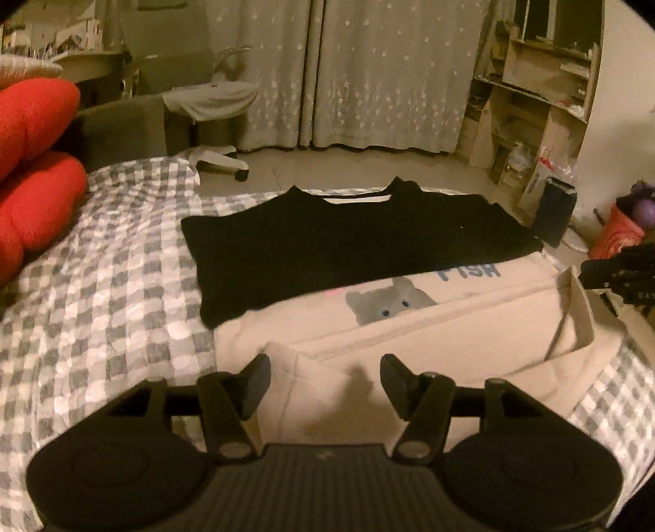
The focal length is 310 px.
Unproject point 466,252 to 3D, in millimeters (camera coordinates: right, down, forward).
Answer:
(147, -38, 292)

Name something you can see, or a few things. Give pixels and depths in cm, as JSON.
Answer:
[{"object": "cream sweatshirt", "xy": [409, 327], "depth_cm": 22.1}, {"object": "dark box", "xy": [555, 209], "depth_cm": 111.8}, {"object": "checked bedspread", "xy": [102, 287], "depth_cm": 21.6}]

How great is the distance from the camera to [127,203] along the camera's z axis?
0.376 m

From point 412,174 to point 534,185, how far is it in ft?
2.419

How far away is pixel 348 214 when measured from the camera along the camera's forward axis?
31.9 cm

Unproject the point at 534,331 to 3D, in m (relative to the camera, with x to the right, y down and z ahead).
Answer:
(0.189, 0.038, 0.226)

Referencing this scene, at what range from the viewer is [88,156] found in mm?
389

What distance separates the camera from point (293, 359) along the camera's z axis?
184 mm

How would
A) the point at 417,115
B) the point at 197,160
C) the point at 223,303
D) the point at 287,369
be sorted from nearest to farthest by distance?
the point at 287,369, the point at 223,303, the point at 197,160, the point at 417,115

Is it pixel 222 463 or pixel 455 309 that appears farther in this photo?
pixel 455 309

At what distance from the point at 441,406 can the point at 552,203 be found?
5.070 feet

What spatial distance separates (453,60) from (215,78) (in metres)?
1.509

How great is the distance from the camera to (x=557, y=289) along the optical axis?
27.1cm

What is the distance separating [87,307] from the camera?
0.653ft

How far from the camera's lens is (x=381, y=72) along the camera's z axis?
4.834ft

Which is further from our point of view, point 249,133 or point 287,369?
point 249,133

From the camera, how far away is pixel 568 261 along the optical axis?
3.767 ft

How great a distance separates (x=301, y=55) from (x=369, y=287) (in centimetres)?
166.9
